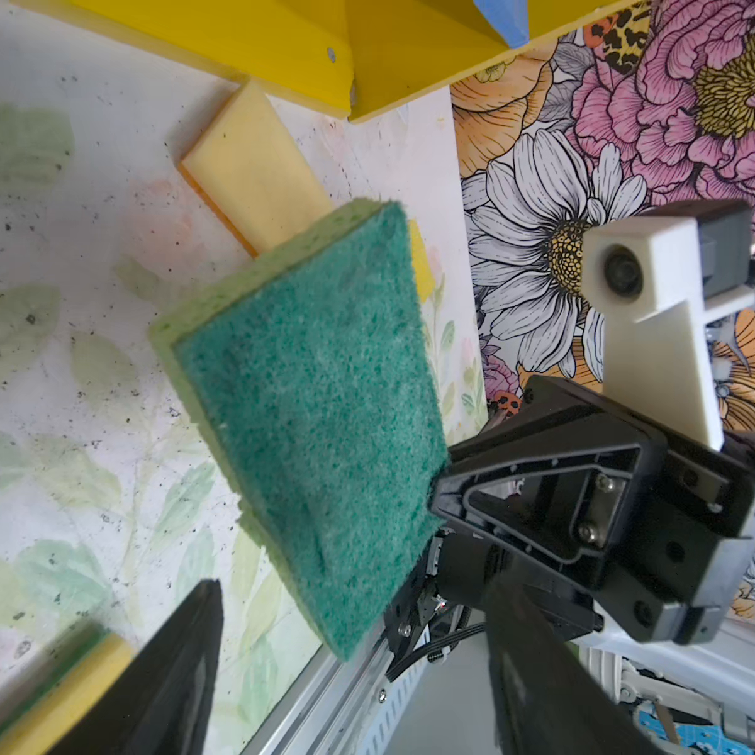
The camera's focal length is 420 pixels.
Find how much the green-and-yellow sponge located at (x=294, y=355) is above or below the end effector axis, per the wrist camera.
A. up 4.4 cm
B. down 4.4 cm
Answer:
A.
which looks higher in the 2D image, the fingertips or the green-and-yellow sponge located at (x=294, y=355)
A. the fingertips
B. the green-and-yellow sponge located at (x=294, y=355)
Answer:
B.
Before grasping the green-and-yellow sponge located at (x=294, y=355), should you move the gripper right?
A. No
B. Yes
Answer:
A.
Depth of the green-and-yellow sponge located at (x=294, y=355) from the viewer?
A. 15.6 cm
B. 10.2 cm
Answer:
B.
